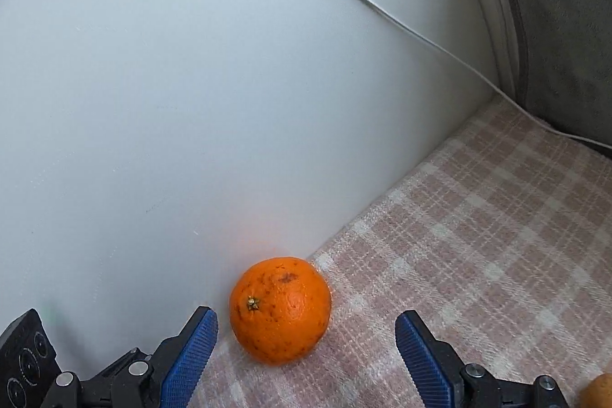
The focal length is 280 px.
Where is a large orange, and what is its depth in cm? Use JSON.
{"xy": [280, 299], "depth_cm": 15.7}
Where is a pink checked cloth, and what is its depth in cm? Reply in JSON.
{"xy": [525, 246], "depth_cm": 13.7}
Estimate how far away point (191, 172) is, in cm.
16.1
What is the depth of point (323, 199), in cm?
21.1
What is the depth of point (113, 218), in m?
0.15
